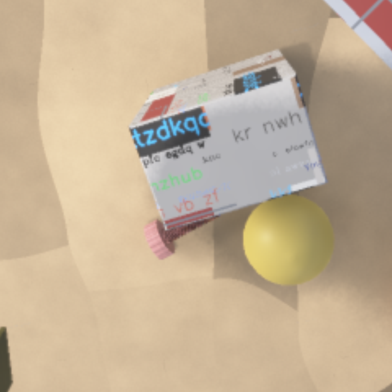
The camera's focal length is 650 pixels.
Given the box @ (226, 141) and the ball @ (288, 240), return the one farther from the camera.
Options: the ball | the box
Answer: the ball
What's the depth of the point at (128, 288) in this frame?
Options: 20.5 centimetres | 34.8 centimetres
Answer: 34.8 centimetres
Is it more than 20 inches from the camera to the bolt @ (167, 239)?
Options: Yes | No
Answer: No
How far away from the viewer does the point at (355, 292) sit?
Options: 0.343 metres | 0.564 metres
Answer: 0.343 metres
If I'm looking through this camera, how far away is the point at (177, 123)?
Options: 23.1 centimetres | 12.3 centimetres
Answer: 23.1 centimetres
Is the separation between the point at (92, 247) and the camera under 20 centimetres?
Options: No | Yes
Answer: No
